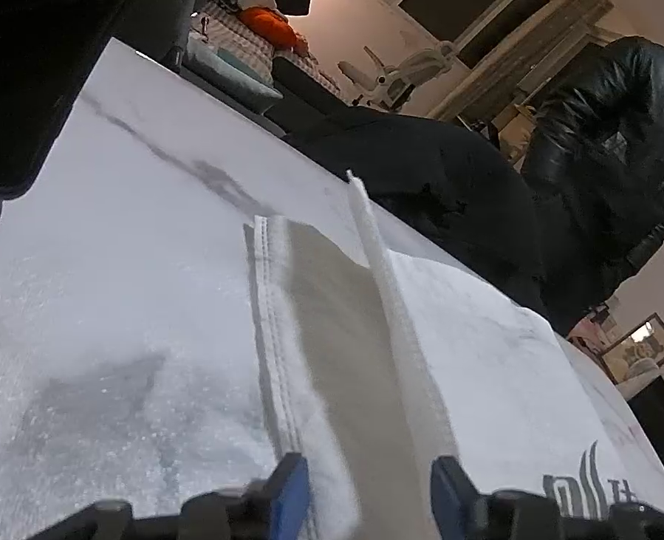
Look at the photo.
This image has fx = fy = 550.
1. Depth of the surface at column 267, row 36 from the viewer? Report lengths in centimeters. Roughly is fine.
roughly 297 centimetres
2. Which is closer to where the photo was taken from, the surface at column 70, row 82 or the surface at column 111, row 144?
the surface at column 70, row 82
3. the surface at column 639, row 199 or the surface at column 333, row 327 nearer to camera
the surface at column 333, row 327
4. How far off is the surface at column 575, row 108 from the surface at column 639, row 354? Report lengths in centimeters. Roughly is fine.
roughly 181 centimetres
